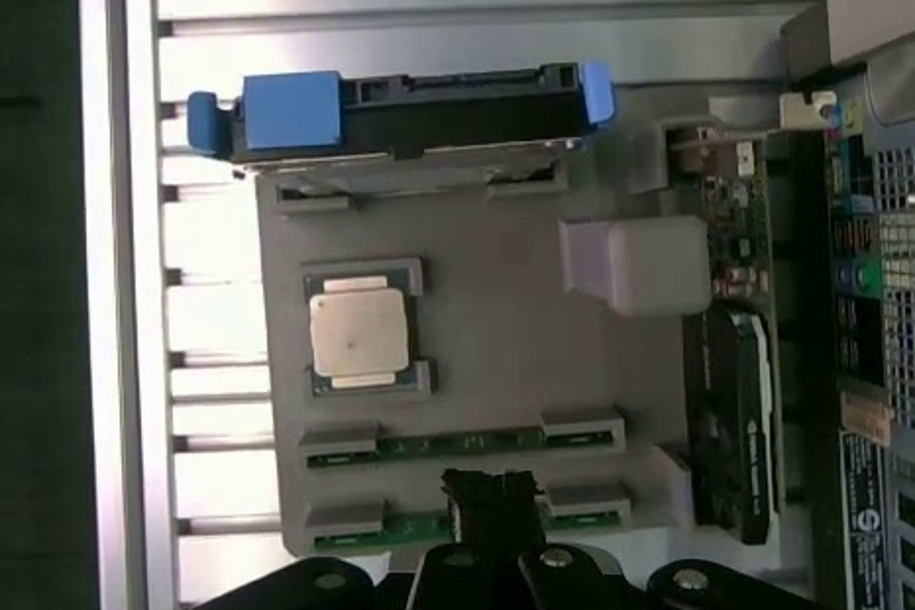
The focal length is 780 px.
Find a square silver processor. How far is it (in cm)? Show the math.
Location: (358, 312)
Opposite edges: (355, 279), (362, 385)
Span in pixels = sqrt((362 - 355)^2 + (385 - 279)^2) = 106 px
Real span ≈ 4.8 cm
Distance = focal length * real span / span in pixels = 780 * 4.8 / 106 = 35.3 cm
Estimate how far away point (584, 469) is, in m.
0.360
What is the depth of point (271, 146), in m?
0.211
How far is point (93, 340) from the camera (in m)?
0.370
